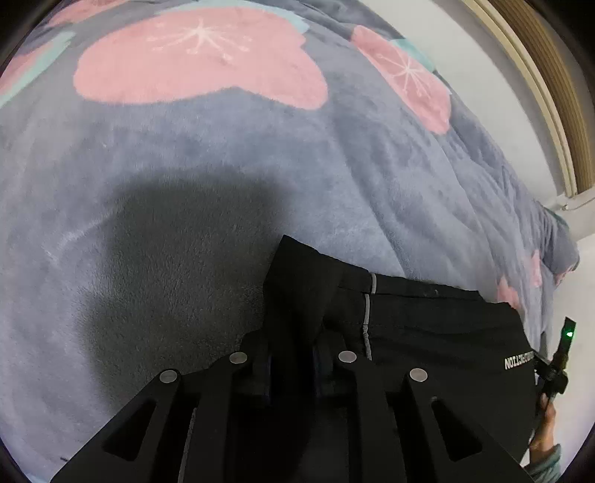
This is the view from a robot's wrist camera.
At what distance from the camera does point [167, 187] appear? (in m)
0.092
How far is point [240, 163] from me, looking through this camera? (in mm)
109
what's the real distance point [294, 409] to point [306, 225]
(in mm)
90
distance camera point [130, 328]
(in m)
0.075
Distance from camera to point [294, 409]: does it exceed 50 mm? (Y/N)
Y.
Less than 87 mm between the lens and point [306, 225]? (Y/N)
N.
